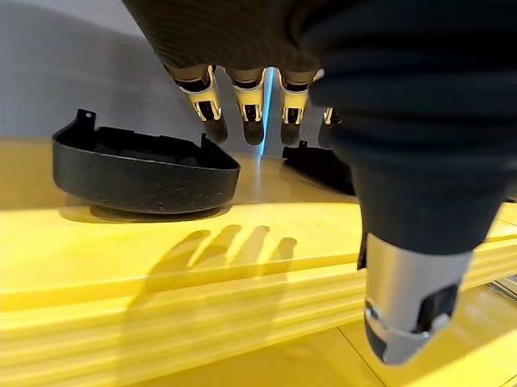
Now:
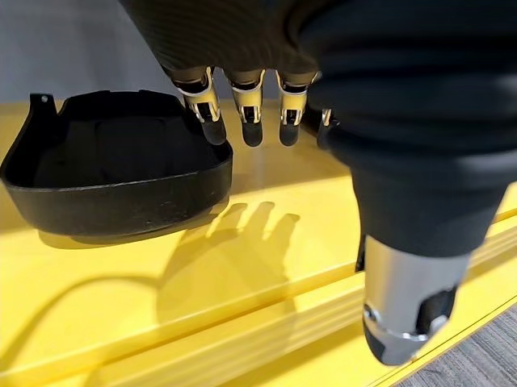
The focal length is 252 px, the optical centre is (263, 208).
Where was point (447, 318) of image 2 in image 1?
on the gripper
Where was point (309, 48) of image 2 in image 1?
on the gripper
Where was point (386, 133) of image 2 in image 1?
on the gripper
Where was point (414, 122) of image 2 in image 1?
on the gripper
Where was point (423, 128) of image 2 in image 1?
on the gripper
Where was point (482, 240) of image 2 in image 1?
on the gripper
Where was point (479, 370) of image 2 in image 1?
out of view
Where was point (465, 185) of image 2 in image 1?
on the gripper
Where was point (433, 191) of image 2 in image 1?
on the gripper
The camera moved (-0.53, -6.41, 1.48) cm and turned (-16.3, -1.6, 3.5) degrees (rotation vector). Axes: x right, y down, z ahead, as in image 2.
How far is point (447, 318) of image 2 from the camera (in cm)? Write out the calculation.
Same point in image 1: it moves with the camera, so can't triangulate
Depth ≈ 7.1 cm
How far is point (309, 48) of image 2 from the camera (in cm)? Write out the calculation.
Same point in image 1: it moves with the camera, so can't triangulate
Depth ≈ 6.3 cm
